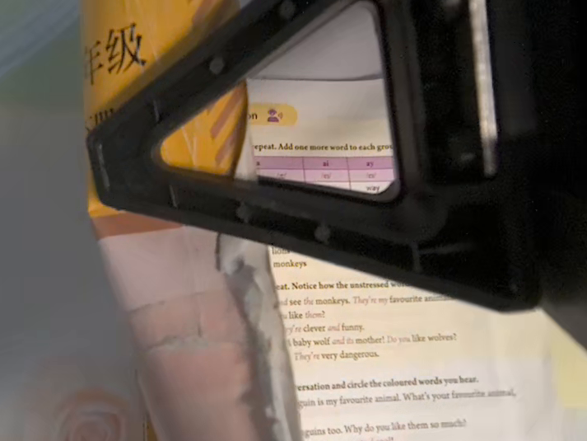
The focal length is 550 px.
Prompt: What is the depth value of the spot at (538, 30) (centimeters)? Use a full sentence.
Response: The z-distance from the camera to the spot at (538, 30) is 8.9 centimeters.

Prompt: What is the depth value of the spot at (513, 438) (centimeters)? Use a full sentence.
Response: The z-distance from the camera to the spot at (513, 438) is 27.7 centimeters.

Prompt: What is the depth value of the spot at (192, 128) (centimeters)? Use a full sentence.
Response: The z-distance from the camera to the spot at (192, 128) is 10.3 centimeters.

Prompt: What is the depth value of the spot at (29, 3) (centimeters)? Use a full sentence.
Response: The z-distance from the camera to the spot at (29, 3) is 25.3 centimeters.

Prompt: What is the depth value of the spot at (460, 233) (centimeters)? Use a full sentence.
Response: The z-distance from the camera to the spot at (460, 233) is 9.3 centimeters.

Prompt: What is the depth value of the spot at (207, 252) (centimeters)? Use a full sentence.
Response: The z-distance from the camera to the spot at (207, 252) is 10.6 centimeters.

